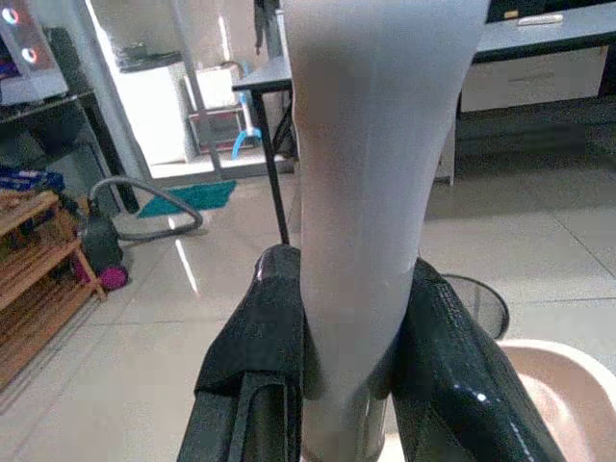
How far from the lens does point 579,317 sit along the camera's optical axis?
974mm

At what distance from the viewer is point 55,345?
1203 millimetres

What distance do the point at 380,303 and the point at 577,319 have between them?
1137mm

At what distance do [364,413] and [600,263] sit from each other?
134.7cm

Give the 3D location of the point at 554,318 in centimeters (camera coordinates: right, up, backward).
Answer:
(61.9, -22.0, -98.3)

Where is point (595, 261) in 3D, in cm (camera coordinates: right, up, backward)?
(83.8, -8.8, -114.0)

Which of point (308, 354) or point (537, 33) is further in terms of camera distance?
point (537, 33)

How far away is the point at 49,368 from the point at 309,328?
1.351 metres

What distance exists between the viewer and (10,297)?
104.8 cm

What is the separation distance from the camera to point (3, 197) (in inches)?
46.55

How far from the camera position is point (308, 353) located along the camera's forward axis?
0.068 m

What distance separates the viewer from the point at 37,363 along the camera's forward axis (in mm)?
1148

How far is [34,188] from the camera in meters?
1.337

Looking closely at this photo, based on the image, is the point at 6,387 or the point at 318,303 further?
the point at 6,387

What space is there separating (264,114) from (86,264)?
2.565 feet

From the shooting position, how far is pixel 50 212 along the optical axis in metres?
1.319

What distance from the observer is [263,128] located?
1.076 metres

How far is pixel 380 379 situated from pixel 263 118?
1.054 meters

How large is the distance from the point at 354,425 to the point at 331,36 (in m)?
0.074

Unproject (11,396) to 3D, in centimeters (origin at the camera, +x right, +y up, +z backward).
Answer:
(-81.7, -44.8, -105.5)

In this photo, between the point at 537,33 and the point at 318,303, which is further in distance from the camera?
the point at 537,33
